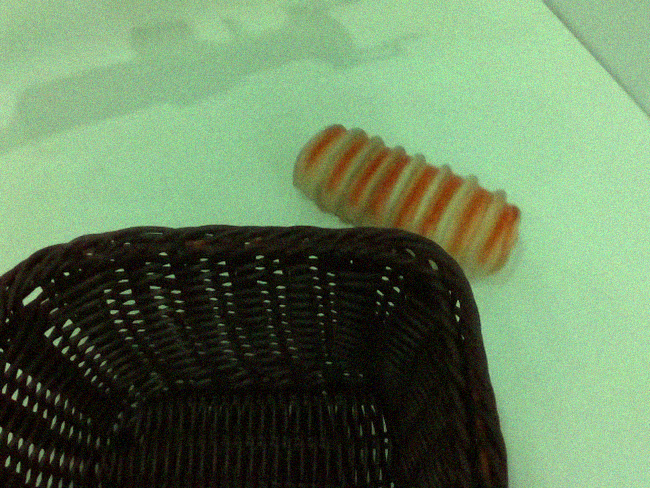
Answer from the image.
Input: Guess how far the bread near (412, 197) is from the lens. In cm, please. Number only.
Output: 35
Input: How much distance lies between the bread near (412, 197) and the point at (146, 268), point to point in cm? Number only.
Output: 16
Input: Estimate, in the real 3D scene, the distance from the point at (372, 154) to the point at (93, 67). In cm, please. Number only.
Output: 23
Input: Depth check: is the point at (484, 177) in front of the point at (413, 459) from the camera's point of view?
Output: nope
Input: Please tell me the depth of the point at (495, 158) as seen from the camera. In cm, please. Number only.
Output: 43
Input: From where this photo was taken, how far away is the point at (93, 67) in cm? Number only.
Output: 46
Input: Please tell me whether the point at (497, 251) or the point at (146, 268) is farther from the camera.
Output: point at (497, 251)
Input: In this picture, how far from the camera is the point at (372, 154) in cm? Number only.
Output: 37
